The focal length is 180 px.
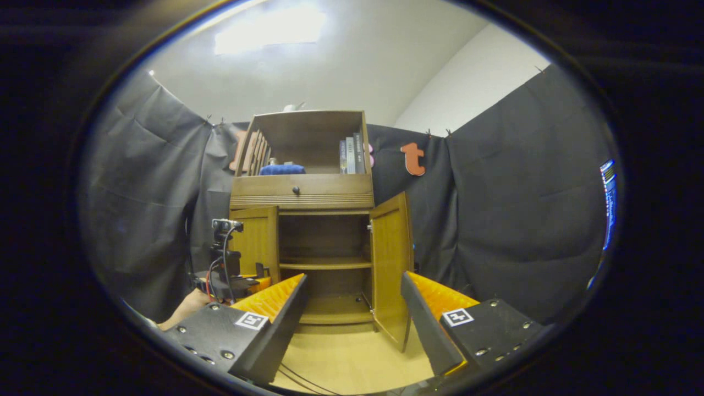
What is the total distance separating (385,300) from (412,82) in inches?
114.30

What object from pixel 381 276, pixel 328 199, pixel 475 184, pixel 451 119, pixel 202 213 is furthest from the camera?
pixel 451 119

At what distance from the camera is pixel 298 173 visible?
689mm

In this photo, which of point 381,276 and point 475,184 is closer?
point 381,276

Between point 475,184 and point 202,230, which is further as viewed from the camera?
point 475,184

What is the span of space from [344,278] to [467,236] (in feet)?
2.99

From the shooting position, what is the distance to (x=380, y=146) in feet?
4.06

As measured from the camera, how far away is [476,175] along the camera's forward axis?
1064 millimetres

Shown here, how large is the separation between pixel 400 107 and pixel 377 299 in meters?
3.07

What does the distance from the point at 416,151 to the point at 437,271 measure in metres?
1.05

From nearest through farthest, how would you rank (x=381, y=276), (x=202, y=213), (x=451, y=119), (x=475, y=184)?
(x=381, y=276)
(x=202, y=213)
(x=475, y=184)
(x=451, y=119)

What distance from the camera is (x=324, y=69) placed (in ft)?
5.52

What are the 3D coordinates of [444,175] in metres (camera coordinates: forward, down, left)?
(1.264, -0.241, -0.730)

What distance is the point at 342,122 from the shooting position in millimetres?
905

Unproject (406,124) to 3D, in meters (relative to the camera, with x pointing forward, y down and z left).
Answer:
(2.481, -1.408, -0.853)

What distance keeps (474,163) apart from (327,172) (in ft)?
3.58

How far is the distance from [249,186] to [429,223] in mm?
1118

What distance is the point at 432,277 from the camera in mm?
1070

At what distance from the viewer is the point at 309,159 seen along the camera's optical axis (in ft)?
3.64

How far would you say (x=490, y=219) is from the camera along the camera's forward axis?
2.936 ft

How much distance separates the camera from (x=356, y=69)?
1.73 m

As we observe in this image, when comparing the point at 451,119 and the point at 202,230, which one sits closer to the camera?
the point at 202,230

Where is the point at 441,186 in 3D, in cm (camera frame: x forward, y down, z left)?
(123.3, -13.6, -68.1)
